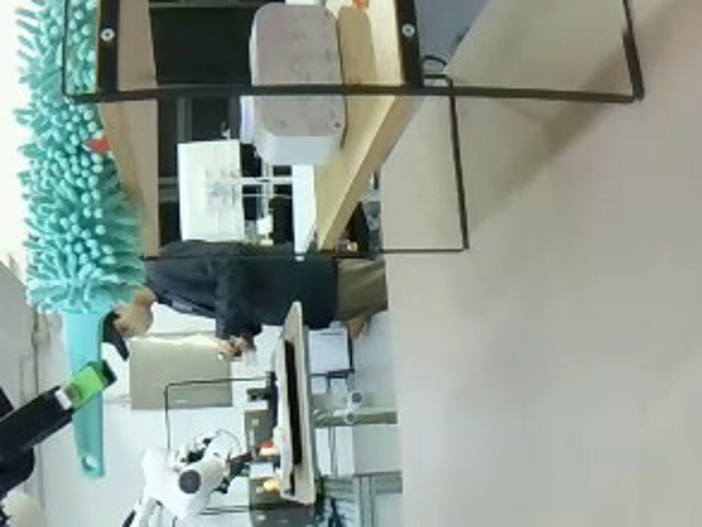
Pixel (420, 389) is how far from pixel (351, 453)?
1) 252.4cm 2) 162.8cm 3) 67.7cm 4) 105.0cm

2) 162.8cm

For this image, determine the depth of pixel (664, 336).
1) 108.9cm 2) 53.8cm

2) 53.8cm

I want the one farther from the camera, pixel (420, 389) or pixel (87, 41).
1) pixel (420, 389) 2) pixel (87, 41)

1) pixel (420, 389)

Which is farther out, pixel (351, 453) or pixel (355, 32)?
1) pixel (351, 453) 2) pixel (355, 32)

1) pixel (351, 453)

How far is pixel (667, 77) from where the picture was taken?
1) 82.2cm 2) 52.5cm

2) 52.5cm

distance from camera to pixel (319, 446)?
1) 553.9cm 2) 385.6cm 3) 186.9cm 4) 268.5cm

4) 268.5cm

